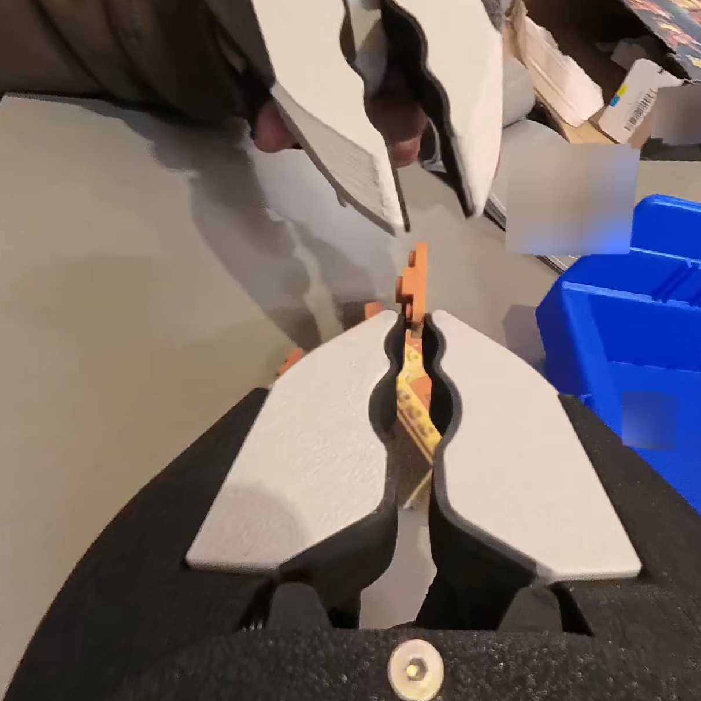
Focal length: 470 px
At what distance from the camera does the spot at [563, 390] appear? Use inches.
8 in
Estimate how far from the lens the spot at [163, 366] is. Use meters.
0.22 m
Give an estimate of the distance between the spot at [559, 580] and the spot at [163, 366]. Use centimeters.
19 cm
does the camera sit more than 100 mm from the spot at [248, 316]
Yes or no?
Yes
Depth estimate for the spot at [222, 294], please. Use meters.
0.24 m
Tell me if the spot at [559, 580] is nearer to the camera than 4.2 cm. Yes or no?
No
